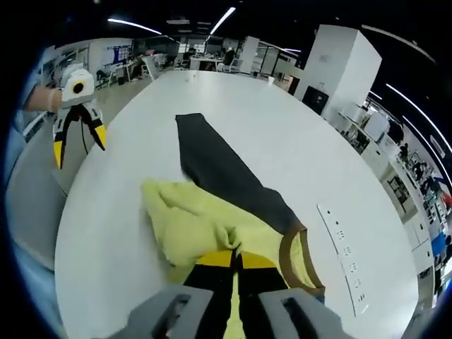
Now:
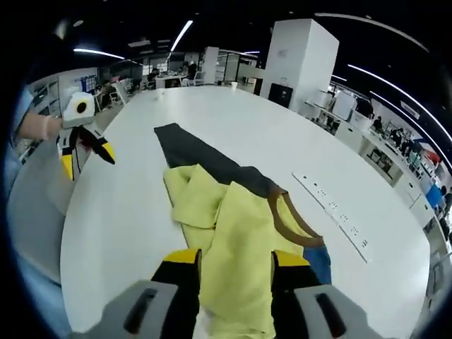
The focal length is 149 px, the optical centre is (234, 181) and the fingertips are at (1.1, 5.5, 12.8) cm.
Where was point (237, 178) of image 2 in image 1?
[256, 204]
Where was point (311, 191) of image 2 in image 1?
[330, 231]
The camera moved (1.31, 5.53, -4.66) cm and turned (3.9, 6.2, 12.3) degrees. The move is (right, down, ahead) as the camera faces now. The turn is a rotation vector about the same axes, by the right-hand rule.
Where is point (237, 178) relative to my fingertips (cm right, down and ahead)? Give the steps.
Same point in image 1: (256, 204)
Lens distortion: small
With the camera's turn undone = (256, 204) rotated by (-3.9, -6.2, -12.3) degrees = (245, 211)
Shift in y = 211 - 178 = 33 px
Pixels from centre = 211 - 181 = 30 px
Depth = (focal length × move down - pixels from centre × move ahead) / shift = (149 × 5.53 - 30 × (-4.66)) / 33 = (823.97 - (-139.8)) / 33 = 963.77 / 33 = 29.2 cm
Right of the camera = (x - centre x) × depth / focal length = (237 - 234) × 29.2 / 149 = 0.6 cm
Down from the camera = (y - centre y) × depth / focal length = (178 - 181) × 29.2 / 149 = -0.6 cm
From the fingertips = (right, down, depth) - fingertips = (0.6, -0.6, 29.2) - (1.1, 5.5, 12.8) = (-0.5, -6.1, 16.4) cm
Between the fingers? no
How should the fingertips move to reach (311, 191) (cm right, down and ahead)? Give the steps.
Same point in image 1: (330, 231)
Lens distortion: too large to triangulate
Depth ≈ 31.3 cm
Right of the camera ≈ 17.9 cm
Down from the camera ≈ 2.4 cm
From the fingertips = (right, down, depth) - fingertips = (17.9, 2.4, 31.3) - (1.1, 5.5, 12.8) = (16.8, -3.1, 18.5) cm
Between the fingers? no
